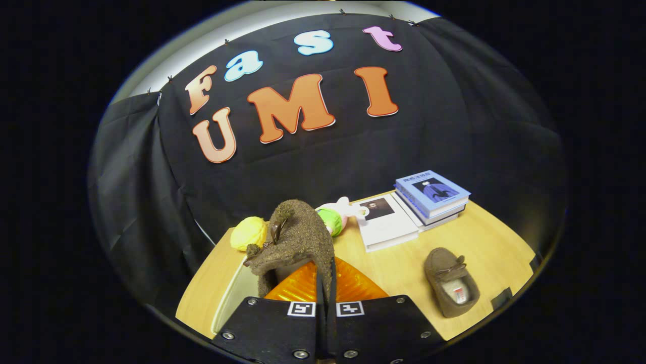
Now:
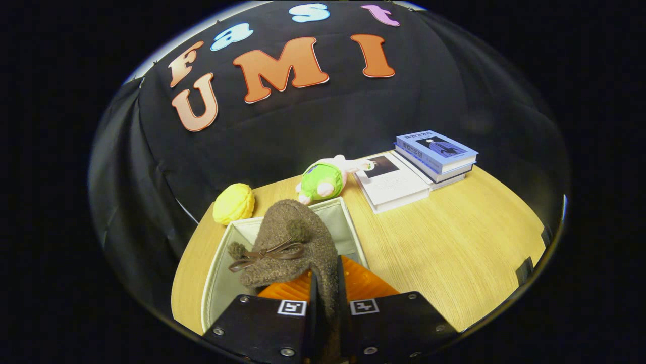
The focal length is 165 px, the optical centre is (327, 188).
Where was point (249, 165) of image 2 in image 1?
[263, 199]
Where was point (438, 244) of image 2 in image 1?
[417, 281]
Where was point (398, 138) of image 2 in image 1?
[397, 181]
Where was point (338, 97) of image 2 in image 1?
[344, 140]
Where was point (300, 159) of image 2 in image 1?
[309, 198]
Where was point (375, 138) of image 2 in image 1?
[378, 179]
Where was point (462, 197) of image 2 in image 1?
[451, 237]
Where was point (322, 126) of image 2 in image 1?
[329, 167]
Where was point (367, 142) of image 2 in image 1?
[370, 183]
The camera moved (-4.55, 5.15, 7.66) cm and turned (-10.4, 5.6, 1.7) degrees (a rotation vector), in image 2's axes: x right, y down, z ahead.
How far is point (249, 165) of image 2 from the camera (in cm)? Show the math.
Same point in image 1: (263, 199)
Lens distortion: too large to triangulate
Depth ≈ 70.1 cm
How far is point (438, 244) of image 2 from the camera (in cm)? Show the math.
Same point in image 1: (417, 281)
Lens distortion: too large to triangulate
Depth ≈ 26.6 cm
